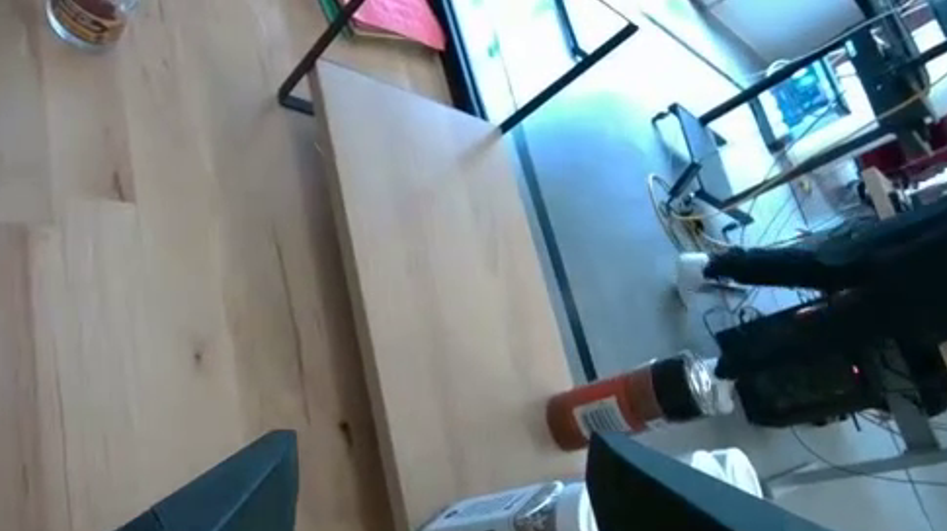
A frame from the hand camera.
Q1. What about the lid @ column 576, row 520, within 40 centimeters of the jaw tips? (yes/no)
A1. yes

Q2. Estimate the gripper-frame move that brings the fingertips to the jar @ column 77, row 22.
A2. left 18.4 centimeters, up 10.3 centimeters, forward 29.7 centimeters

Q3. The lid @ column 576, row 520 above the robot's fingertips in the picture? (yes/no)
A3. no

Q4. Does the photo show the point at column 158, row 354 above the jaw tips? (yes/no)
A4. yes

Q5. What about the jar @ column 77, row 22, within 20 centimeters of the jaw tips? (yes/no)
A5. no

